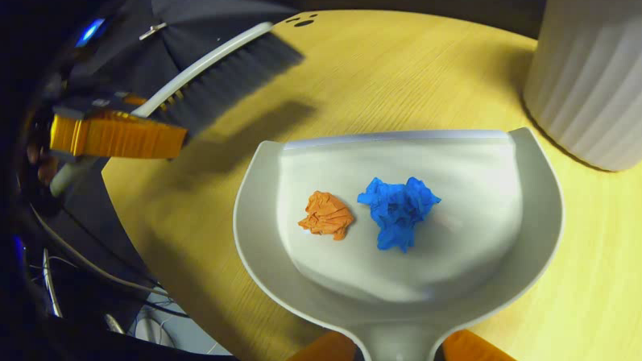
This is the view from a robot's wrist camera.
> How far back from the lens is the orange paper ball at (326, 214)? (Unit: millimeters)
~177 mm
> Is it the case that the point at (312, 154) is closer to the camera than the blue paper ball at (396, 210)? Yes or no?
no
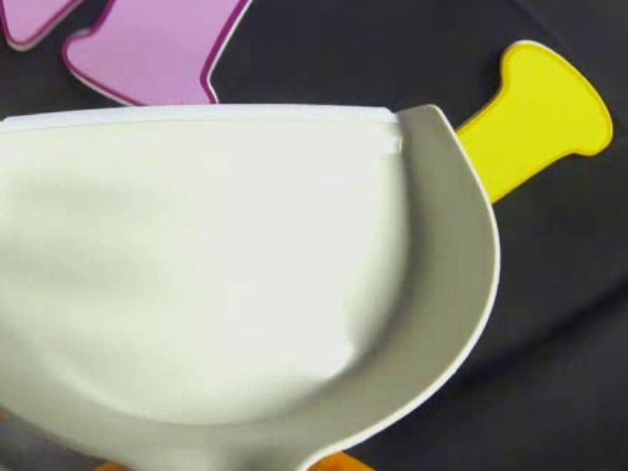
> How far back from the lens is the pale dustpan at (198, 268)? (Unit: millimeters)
~158 mm
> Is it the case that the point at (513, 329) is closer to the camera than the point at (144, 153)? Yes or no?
no
